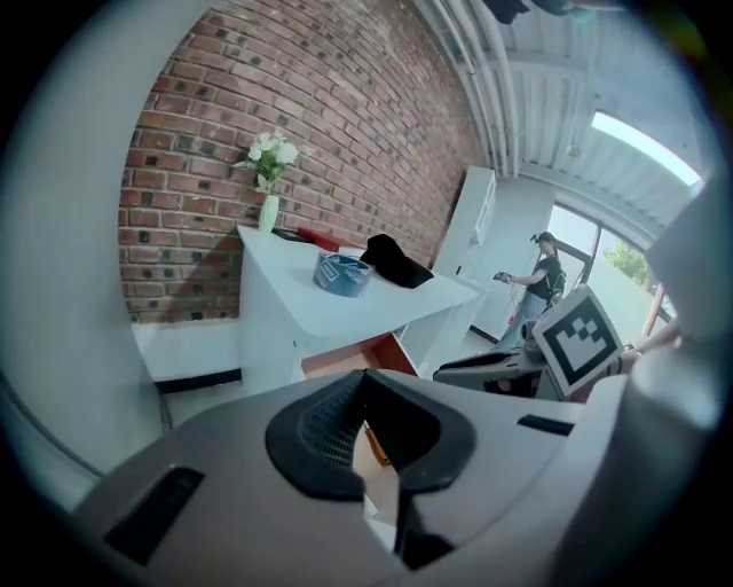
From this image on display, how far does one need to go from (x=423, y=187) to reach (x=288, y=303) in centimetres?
130.5

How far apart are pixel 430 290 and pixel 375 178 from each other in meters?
0.664

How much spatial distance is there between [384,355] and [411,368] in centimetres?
8.9

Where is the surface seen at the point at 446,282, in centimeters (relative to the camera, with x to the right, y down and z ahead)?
(42.6, -3.6, 85.1)

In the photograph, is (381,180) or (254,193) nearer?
(254,193)

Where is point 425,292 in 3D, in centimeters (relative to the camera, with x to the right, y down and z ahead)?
(16.8, 1.0, 46.1)

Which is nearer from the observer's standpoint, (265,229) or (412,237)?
(265,229)

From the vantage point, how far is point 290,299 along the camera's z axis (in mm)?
187

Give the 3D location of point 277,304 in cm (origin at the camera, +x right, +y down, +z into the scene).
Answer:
(-9.9, 1.7, 18.4)

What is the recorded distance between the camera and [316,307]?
0.191m

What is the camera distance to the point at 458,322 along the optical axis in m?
1.586

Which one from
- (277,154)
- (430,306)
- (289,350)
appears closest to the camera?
(289,350)

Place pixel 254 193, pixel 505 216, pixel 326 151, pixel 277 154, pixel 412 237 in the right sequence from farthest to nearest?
pixel 505 216 → pixel 412 237 → pixel 326 151 → pixel 254 193 → pixel 277 154

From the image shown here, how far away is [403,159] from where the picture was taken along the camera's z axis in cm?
86.4

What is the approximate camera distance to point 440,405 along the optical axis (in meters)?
0.063

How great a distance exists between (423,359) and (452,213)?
5.155 ft

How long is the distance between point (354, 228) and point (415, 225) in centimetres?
61.3

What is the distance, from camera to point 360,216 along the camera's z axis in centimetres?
85.4

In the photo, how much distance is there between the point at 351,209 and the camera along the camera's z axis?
79.7cm

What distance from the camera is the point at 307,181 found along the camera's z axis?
0.593 m

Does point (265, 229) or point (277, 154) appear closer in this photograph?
point (277, 154)

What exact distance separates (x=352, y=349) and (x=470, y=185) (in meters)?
1.885

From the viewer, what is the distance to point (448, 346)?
165.3 centimetres
